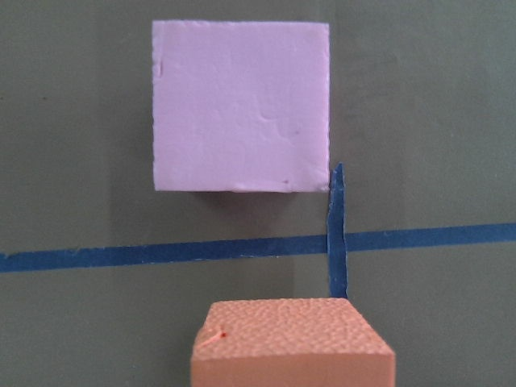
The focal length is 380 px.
width of the pink block at pixel (242, 105) in scene ... 6 cm.
the pink block at pixel (242, 105) depth ... 13 cm.
the orange block at pixel (292, 343) z distance from camera ... 11 cm.
